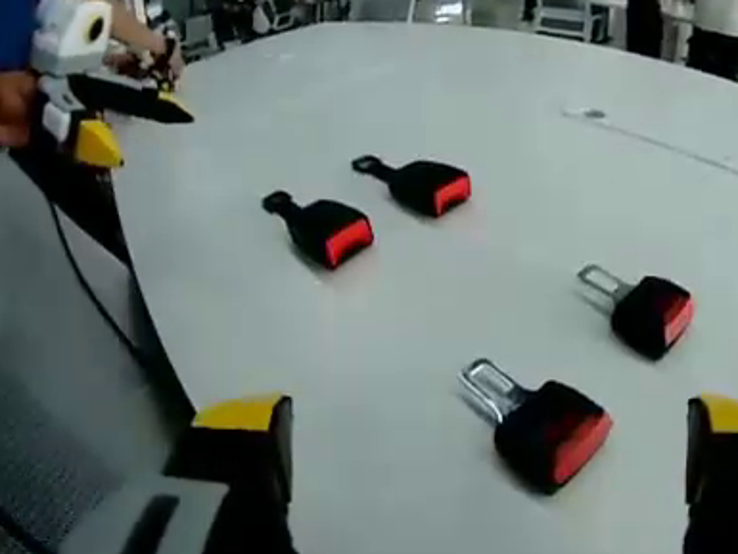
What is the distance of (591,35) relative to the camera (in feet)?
7.884

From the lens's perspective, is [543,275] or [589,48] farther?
[589,48]

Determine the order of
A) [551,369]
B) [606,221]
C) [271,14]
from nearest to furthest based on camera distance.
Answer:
[551,369] < [606,221] < [271,14]

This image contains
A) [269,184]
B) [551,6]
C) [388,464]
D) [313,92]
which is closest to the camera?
[388,464]

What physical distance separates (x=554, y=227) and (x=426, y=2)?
18.635ft

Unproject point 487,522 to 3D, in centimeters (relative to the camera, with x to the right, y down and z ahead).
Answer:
(5.1, 12.7, 17.3)

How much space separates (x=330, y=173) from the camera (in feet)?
1.513

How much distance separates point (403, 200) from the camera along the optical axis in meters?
0.385

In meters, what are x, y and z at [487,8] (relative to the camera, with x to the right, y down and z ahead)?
(1.413, -3.570, 4.367)

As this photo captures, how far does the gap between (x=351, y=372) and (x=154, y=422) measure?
0.154m

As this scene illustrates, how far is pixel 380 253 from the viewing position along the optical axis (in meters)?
0.342

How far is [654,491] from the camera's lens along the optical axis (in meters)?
0.155

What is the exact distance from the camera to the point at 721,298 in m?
0.228

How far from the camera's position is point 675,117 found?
18.85 inches

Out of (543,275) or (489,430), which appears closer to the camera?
(489,430)

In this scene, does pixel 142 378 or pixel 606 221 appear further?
pixel 606 221

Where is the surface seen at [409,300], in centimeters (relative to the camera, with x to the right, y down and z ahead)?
(2.9, 1.7, 29.7)

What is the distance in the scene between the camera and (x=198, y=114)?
766 mm

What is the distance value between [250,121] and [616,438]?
687 millimetres

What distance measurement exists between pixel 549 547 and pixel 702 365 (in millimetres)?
159

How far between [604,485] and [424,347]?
14.2 centimetres

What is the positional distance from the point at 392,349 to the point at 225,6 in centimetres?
606.0

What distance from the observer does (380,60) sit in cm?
88.2
